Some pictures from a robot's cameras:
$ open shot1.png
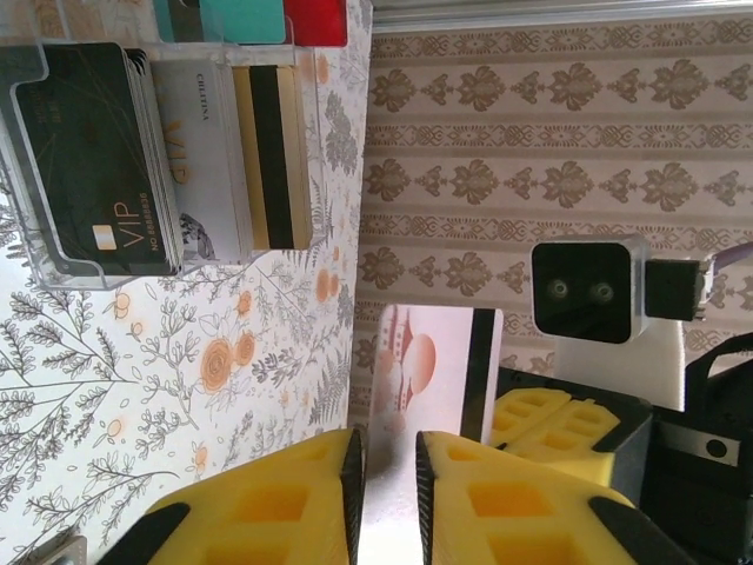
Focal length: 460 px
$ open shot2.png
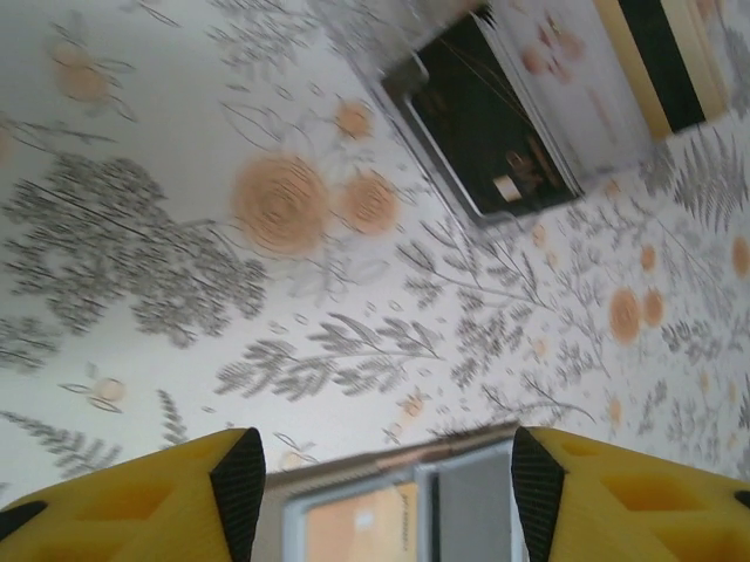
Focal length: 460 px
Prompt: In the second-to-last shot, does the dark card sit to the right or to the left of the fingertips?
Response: Left.

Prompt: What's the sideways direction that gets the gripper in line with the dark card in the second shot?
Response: Right.

